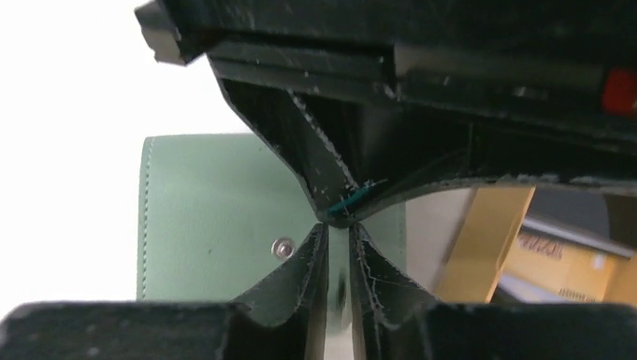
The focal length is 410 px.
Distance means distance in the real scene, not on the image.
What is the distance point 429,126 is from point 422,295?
0.037 meters

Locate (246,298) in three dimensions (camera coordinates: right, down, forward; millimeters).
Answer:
(-14, 24, 82)

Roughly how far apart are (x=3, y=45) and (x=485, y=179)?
0.578 feet

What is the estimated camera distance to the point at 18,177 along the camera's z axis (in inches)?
6.24

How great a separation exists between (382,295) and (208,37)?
0.199 feet

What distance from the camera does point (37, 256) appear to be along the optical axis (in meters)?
0.160

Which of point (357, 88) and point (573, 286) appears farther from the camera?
point (573, 286)

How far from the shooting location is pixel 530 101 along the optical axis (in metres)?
0.050

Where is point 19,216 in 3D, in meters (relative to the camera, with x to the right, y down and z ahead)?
(-0.113, 0.014, 0.159)

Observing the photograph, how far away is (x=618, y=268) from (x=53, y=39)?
0.285 meters

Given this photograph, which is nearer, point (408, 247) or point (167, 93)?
point (167, 93)

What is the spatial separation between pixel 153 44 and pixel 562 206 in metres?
0.192

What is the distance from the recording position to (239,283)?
0.557ft

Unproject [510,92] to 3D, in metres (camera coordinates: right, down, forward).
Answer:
(0.025, -0.012, 0.051)

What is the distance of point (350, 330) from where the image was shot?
18.8cm

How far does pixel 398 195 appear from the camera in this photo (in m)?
0.111

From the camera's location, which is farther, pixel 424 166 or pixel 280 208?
pixel 280 208

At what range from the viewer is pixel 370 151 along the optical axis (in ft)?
0.361

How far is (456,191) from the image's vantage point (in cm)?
19.8

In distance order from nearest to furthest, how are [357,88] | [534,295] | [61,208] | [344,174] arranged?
[357,88] < [344,174] < [61,208] < [534,295]

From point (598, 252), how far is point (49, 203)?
25.5cm

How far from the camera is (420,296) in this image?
8.0cm

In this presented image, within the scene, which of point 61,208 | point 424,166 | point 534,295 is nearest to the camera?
point 424,166
